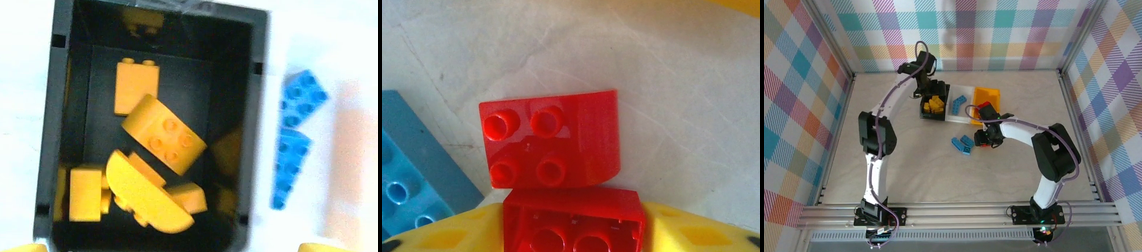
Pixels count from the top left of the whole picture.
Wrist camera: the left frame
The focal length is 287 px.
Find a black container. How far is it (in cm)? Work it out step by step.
Pixel: (50, 120)
Endpoints: (43, 121), (257, 141)
Size in the image = √((257 − 43)² + (141 − 121)²) = 215 px
Actual size ≈ 11.9 cm
Depth = focal length × actual size ÷ size in the image = 287 × 11.9 ÷ 215 = 15.9 cm
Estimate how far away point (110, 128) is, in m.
0.229
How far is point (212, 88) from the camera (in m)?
0.235
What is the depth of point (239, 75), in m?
0.179
